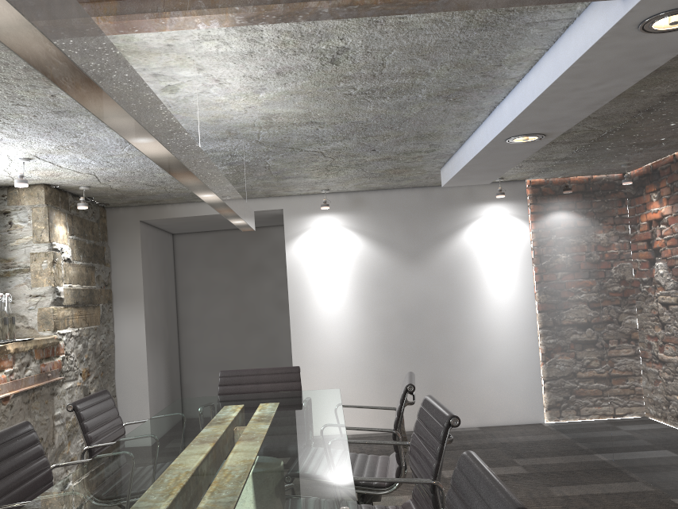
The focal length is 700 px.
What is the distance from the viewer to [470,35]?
2.61m

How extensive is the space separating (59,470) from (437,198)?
3.77 meters

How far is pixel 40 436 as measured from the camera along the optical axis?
175 inches

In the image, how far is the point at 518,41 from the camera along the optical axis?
272 centimetres

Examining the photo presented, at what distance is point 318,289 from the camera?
626cm

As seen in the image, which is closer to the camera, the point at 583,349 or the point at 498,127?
the point at 498,127

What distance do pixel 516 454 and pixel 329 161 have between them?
8.20 ft

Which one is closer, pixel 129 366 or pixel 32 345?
pixel 32 345

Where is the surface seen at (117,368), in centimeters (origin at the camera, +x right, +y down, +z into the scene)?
(-197, 101, 618)

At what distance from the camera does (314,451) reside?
93.4 inches

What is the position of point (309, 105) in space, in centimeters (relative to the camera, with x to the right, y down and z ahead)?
(-14, -72, 339)

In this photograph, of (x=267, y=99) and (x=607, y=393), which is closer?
(x=267, y=99)

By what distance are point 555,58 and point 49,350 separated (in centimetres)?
368

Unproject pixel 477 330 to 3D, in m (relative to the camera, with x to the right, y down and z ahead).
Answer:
(1.22, 0.67, 6.26)

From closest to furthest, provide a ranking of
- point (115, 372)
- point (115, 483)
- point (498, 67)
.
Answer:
point (115, 483) < point (498, 67) < point (115, 372)

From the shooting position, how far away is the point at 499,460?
197 inches

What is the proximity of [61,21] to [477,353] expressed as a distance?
5574 mm

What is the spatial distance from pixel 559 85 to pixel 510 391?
3914 mm

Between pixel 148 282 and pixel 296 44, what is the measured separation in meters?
4.31

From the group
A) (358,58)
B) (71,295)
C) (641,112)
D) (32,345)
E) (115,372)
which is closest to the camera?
(358,58)

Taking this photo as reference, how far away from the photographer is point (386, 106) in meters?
3.52

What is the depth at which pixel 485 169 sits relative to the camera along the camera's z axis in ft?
15.7

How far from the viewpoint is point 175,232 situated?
7.47 meters
